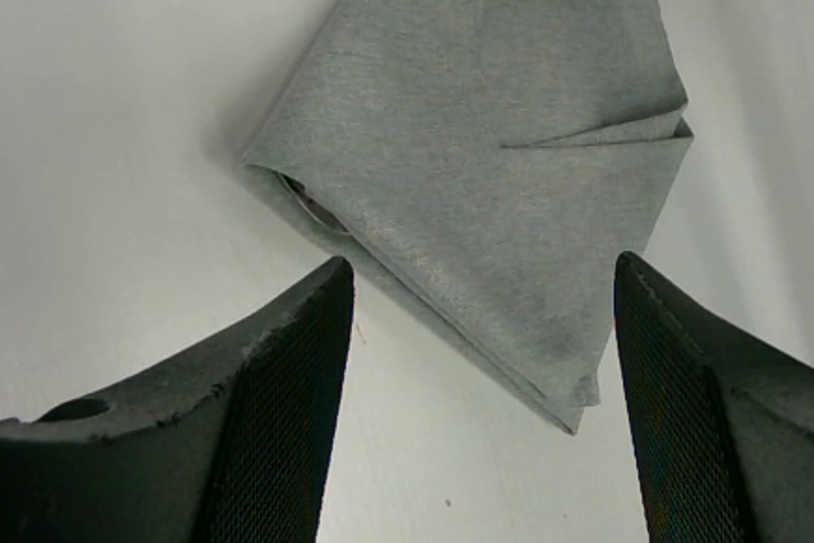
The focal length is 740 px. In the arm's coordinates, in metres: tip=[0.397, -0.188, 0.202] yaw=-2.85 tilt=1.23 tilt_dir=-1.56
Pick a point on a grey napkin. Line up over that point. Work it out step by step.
Grey napkin: pixel (479, 118)
Spot straight below the gripper: (183, 311)
Gap right in the image ~ 0.149 m
Gap up in the image ~ 0.112 m
Image right, in the arm's axes = (cos(yaw), sin(yaw)) = (cos(-2.85), sin(-2.85)) = (-0.958, -0.287)
Image up, in the arm's axes = (-sin(yaw), cos(yaw)) = (0.287, -0.958)
Move = gap right * image right + gap up * image up = 0.149 * (-0.958, -0.287) + 0.112 * (0.287, -0.958) = (-0.111, -0.150) m
New position = tip + move = (0.397, -0.188) + (-0.111, -0.150) = (0.286, -0.338) m
Distance to move = sqrt((-0.111)**2 + (-0.150)**2) = 0.187 m
Lined up to begin with (within 0.02 m)? 0.187 >= 0.02, so no
